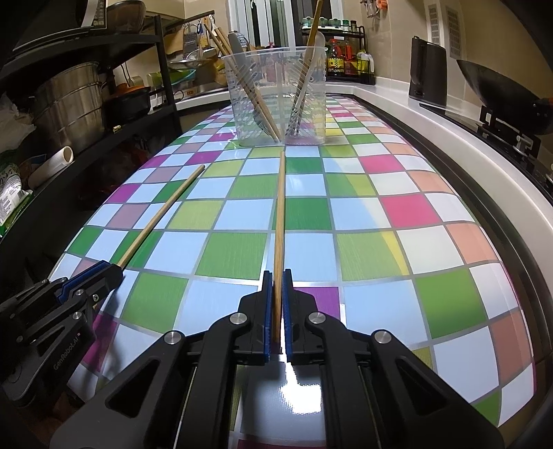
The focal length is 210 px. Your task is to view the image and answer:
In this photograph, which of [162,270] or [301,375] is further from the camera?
[162,270]

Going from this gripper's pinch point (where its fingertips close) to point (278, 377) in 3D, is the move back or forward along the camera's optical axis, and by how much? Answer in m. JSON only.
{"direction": "back", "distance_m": 0.042}

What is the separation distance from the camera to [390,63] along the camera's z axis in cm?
66.3

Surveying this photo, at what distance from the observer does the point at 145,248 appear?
0.164 metres

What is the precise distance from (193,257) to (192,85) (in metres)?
1.433

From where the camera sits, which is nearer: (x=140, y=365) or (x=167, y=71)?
(x=140, y=365)

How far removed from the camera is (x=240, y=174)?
247 millimetres

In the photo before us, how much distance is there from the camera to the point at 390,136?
0.987 feet

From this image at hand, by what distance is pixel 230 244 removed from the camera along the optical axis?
0.161m

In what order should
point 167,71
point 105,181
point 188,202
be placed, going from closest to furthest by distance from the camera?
point 188,202
point 105,181
point 167,71

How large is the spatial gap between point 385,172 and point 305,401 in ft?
0.769

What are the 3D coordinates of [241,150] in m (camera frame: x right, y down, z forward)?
(-0.052, -0.116, 0.307)

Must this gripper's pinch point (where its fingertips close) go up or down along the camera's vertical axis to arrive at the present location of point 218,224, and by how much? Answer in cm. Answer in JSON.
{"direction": "up", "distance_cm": 3.8}

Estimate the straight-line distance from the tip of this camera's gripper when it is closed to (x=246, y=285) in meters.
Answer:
0.020

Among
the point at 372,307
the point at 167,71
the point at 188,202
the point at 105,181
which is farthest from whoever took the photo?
the point at 167,71

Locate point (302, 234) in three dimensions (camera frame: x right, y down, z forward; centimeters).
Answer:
(2.0, 0.6, 16.2)

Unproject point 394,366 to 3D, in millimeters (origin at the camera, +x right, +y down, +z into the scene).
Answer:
(38, 45, 49)

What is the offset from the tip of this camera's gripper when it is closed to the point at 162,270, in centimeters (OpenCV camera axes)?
(-8.8, -0.3, 1.5)

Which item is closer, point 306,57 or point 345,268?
point 345,268

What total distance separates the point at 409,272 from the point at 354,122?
36.9cm

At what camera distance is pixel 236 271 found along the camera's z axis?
0.140 m

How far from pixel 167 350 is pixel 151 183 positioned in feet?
0.878

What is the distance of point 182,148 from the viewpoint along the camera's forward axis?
13.66 inches

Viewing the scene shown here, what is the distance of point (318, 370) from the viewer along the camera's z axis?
0.287ft

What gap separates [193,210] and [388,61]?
1106 mm

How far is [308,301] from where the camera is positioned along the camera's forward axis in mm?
93
